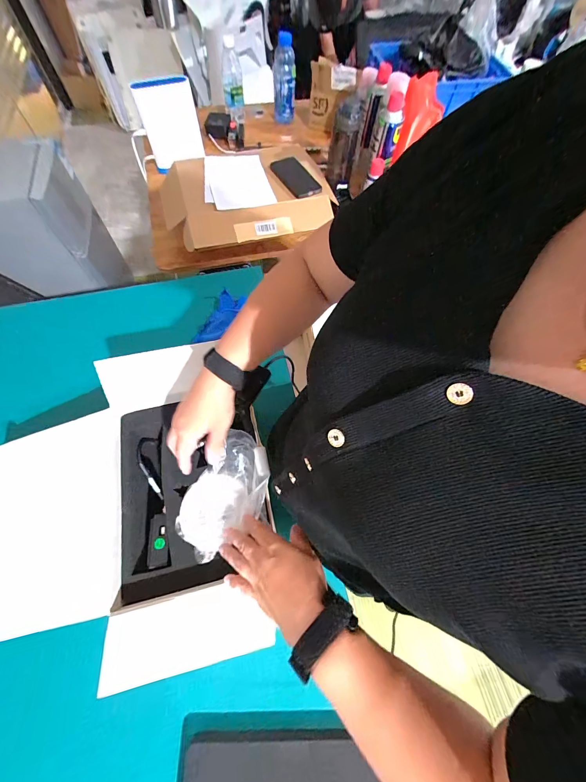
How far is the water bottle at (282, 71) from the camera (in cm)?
96.1
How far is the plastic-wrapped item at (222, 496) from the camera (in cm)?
42.1
